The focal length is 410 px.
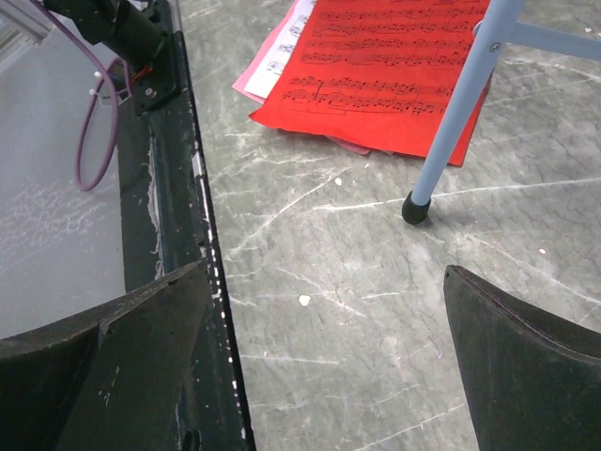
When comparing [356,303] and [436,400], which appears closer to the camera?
[436,400]

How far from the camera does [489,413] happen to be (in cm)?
9.9

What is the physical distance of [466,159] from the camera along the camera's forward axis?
30.7 centimetres

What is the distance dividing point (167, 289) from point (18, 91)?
825mm

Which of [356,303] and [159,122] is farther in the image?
[159,122]

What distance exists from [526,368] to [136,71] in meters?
0.596

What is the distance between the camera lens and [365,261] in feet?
1.056

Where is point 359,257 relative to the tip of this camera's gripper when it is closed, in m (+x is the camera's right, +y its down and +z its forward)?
(0.040, 0.008, 0.177)

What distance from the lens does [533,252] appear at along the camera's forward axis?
0.859ft

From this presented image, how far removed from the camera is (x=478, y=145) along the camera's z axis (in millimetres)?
305

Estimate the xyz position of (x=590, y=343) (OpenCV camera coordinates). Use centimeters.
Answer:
(5.5, 2.2, 7.2)

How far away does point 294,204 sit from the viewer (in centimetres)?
37.6

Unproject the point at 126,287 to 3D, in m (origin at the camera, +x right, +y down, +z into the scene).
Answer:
(-0.182, 0.065, 0.446)

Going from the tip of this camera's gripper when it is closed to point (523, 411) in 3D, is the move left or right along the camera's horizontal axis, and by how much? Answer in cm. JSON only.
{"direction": "right", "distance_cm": 3.8}

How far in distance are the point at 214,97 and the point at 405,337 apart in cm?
35.1

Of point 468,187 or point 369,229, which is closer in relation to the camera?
point 468,187

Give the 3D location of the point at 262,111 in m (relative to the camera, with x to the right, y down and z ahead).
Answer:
(-0.037, -0.113, 0.408)

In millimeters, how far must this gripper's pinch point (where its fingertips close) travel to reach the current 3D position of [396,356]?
168

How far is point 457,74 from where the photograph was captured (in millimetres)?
329

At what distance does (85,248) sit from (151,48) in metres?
0.265

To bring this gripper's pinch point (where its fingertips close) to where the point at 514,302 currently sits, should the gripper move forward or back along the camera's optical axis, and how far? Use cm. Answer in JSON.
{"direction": "back", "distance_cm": 5.0}

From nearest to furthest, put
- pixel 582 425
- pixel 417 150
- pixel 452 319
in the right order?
pixel 582 425
pixel 452 319
pixel 417 150

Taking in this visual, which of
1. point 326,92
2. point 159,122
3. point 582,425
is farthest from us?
point 159,122

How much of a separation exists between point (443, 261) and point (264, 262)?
15.9 cm

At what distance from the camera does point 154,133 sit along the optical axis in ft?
1.687

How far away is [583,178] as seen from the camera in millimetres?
260

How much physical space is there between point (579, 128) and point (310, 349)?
0.259 meters
